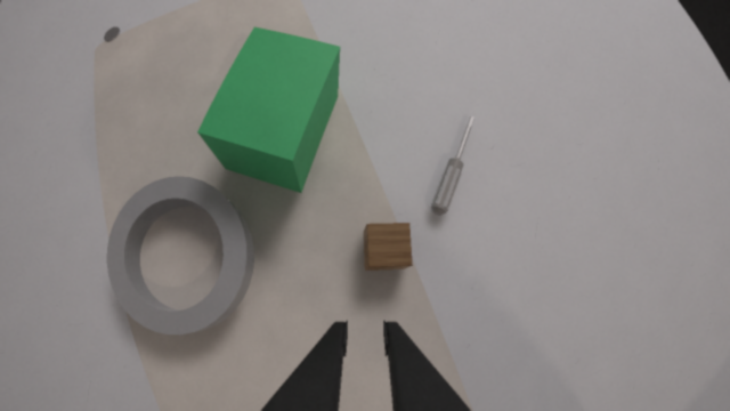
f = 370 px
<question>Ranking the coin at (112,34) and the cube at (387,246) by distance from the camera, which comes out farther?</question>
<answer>coin</answer>
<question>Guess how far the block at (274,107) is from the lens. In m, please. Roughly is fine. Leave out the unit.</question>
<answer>0.20</answer>
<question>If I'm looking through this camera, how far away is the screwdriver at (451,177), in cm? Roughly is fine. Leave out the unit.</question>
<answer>26</answer>
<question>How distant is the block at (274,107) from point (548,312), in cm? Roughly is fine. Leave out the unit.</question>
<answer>25</answer>
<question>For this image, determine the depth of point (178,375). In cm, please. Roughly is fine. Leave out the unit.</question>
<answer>22</answer>
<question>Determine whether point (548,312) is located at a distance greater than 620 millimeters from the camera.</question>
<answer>No.</answer>
